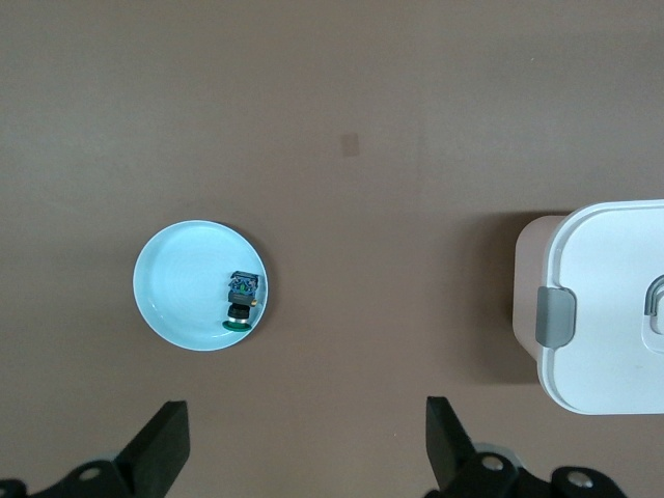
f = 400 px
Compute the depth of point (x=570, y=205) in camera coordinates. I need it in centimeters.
55.5cm
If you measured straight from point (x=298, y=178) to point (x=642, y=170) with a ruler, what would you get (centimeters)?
47.3cm
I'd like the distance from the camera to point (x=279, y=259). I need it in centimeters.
56.6cm
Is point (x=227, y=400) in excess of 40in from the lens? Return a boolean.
false
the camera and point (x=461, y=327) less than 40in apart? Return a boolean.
true
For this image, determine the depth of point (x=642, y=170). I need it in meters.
0.548m
